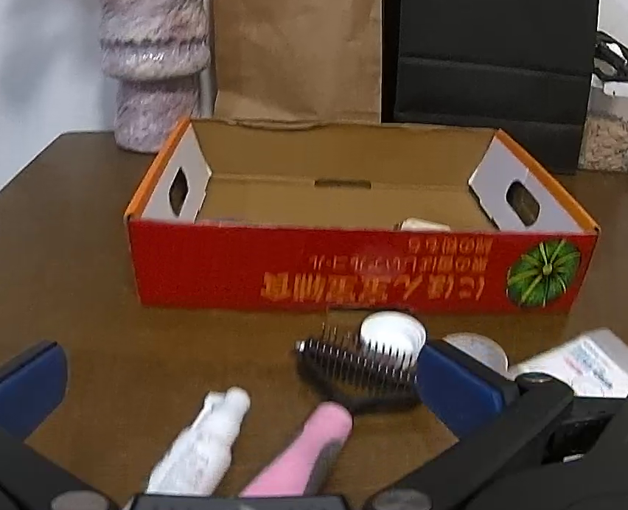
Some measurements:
the white lid @ (391, 334) camera range - 13.3 inches
the surface at (386, 416) compared to the white spray bottle @ (203, 444), nearer - the white spray bottle @ (203, 444)
distant one of the pink-handled black brush @ (321, 426), the surface at (525, 236) - the surface at (525, 236)
measured depth of the black bag @ (494, 13) - 22.0 inches
depth to the red cardboard box @ (357, 264) - 13.9 inches
